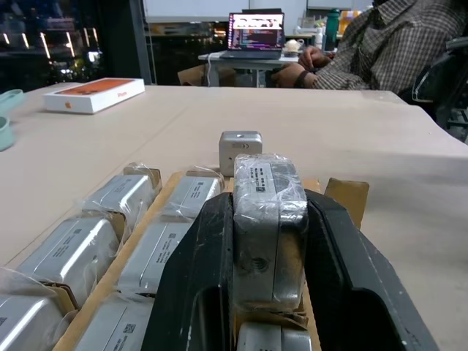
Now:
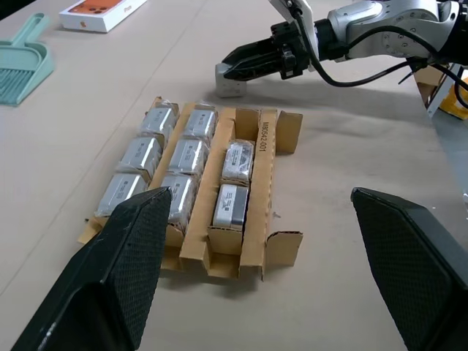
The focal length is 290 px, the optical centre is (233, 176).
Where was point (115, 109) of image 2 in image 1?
[71, 187]
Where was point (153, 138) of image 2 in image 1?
[104, 220]
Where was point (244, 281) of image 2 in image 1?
out of view
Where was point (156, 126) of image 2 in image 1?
[115, 199]
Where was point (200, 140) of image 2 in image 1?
hidden
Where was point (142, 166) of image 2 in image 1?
[60, 276]
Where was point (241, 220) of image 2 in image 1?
out of view
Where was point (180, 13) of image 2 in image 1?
[180, 100]
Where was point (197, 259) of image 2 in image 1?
out of view
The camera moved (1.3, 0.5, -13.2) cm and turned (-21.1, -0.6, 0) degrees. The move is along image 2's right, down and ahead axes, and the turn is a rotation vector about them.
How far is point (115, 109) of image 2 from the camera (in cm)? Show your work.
Match in image 1: (71, 187)
Lens distortion: small
With the camera's turn undone = (71, 187) rotated by (21.1, 0.6, 0) degrees = (66, 77)
Shift in x = 66 - 115 = -49 px
Pixels from centre = 66 - 233 = -167 px
Depth = (focal length * move right - pixels from centre * move ahead) / shift = (290 * 1.3 - (-167) * (-13.2)) / (-49) = (377 - 2204.4) / (-49) = -1827.4 / (-49) = 37.3 cm
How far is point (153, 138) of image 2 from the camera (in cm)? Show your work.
Match in image 1: (104, 220)
Lens distortion: small
With the camera's turn undone = (104, 220) rotated by (21.1, 0.6, 0) degrees = (106, 112)
Shift in x = 106 - 153 = -47 px
Pixels from centre = 106 - 233 = -127 px
Depth = (focal length * move right - pixels from centre * move ahead) / shift = (290 * 1.3 - (-127) * (-13.2)) / (-47) = (377 - 1676.4) / (-47) = -1299.4 / (-47) = 27.6 cm
